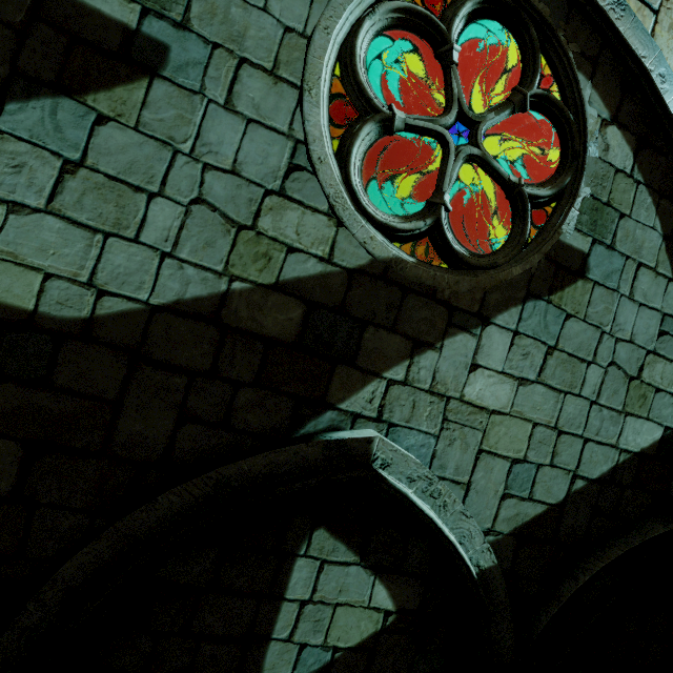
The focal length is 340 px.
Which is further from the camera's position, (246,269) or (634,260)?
(634,260)

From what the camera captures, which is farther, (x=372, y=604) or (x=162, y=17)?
(x=372, y=604)

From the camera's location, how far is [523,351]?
11.0ft

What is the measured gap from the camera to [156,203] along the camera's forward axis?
245cm

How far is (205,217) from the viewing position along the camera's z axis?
2.54m

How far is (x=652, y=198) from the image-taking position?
3639 mm

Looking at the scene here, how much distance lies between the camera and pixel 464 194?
9695mm

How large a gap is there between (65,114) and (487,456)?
4386 millimetres

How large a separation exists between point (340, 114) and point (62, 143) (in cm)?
801

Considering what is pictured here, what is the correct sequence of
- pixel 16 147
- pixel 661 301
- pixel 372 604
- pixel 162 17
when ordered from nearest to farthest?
pixel 16 147, pixel 162 17, pixel 372 604, pixel 661 301

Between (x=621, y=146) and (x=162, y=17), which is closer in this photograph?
(x=162, y=17)

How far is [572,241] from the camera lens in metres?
3.41

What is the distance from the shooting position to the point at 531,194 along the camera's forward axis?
3305 mm

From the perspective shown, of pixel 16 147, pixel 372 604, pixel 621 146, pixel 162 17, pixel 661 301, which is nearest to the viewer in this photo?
pixel 16 147

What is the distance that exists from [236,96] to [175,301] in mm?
1622

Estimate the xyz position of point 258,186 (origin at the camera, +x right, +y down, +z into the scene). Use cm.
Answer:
(-61, -117, 262)

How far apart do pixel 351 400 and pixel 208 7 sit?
318cm

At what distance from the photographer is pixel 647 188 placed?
3617 millimetres

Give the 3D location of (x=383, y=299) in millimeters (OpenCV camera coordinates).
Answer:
(408, -325, 2934)

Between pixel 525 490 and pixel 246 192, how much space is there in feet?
12.6

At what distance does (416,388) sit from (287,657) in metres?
2.46

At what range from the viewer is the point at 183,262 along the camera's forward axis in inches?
99.2

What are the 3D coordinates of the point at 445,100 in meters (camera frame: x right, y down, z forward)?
(1.01, -2.19, 3.12)
